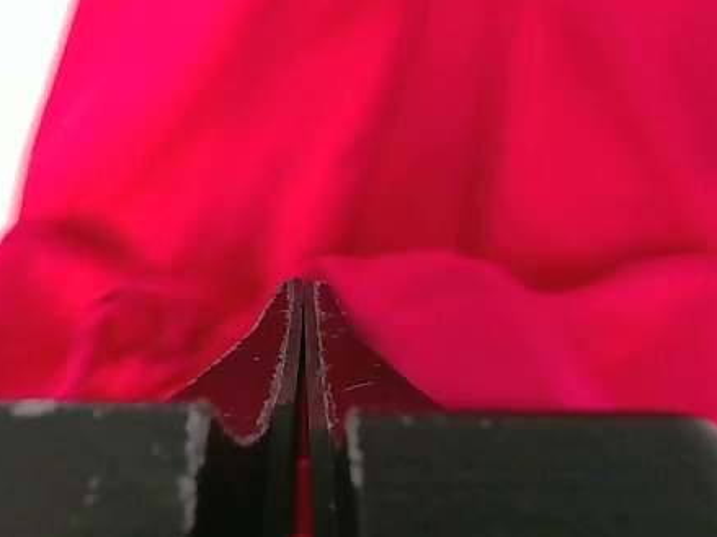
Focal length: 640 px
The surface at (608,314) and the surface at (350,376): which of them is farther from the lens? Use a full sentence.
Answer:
When the surface at (608,314) and the surface at (350,376) are compared by camera distance, the farther is the surface at (608,314).
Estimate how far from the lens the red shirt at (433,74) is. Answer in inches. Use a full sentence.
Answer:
The red shirt at (433,74) lies at roughly 6.3 in from the camera.
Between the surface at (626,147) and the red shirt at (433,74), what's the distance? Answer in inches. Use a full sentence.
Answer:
Measured in 3D, the distance from the surface at (626,147) to the red shirt at (433,74) is 1.9 in.
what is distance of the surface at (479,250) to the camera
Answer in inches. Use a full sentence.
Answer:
The camera is separated from the surface at (479,250) by 6.3 in.
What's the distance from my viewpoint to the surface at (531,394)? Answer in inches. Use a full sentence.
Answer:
Along the camera's viewing axis, the surface at (531,394) is 5.9 in out.
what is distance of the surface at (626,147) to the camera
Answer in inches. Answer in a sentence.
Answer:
The distance between the camera and the surface at (626,147) comes out to 6.0 in.
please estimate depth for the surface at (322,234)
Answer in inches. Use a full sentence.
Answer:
From where the picture was taken, the surface at (322,234) is about 6.4 in away.
